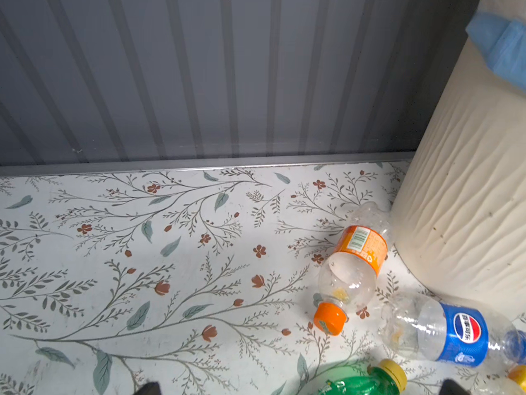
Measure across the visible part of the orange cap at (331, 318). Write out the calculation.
Physical span: about 2.9 cm
Opposite edges: (316, 311), (343, 325)
Apparent span = sqrt((343 - 316)^2 + (325 - 311)^2) = 30 px
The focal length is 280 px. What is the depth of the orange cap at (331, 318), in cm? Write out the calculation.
Depth = focal length * physical span / apparent span = 280 * 2.9 / 30 = 27.1 cm
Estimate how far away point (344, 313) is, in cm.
27.7
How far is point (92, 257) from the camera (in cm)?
32.1
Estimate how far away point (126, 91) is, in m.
0.361
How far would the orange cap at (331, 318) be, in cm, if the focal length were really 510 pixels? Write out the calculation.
Depth = focal length * physical span / apparent span = 510 * 2.9 / 30 = 49.3 cm
